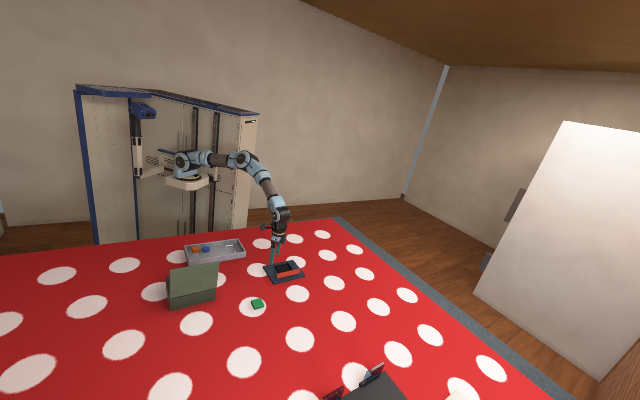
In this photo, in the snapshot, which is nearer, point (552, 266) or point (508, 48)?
point (552, 266)

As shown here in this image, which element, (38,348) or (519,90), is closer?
(38,348)

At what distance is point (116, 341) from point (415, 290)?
1.333 meters

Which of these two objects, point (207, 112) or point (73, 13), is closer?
point (207, 112)

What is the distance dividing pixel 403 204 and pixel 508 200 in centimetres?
172.3

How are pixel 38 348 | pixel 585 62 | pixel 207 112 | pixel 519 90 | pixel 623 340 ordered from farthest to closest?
1. pixel 519 90
2. pixel 585 62
3. pixel 623 340
4. pixel 207 112
5. pixel 38 348

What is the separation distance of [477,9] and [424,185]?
3226mm

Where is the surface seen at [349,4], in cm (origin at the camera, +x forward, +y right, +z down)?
(271.2, 30.3, -200.6)

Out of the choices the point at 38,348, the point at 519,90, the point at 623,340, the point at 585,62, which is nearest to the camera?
the point at 38,348

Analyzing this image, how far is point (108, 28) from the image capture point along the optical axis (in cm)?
221.9

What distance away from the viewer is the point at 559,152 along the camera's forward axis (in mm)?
2245

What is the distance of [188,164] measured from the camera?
4.823ft

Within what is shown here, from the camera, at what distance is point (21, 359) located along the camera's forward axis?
773mm

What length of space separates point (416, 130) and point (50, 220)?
5215 mm

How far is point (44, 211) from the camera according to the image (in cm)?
249.1

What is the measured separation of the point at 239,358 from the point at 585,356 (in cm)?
287.2

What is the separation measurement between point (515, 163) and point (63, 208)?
5.504 metres

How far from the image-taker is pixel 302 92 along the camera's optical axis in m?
3.392

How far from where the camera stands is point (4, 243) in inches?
86.75

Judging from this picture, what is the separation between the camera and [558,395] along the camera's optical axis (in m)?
1.908

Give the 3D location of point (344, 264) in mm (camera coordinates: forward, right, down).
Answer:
(1546, 143, 377)

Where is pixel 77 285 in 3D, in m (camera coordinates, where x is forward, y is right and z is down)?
(1.045, -0.959, 0.338)

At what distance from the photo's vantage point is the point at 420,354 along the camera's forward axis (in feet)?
3.517
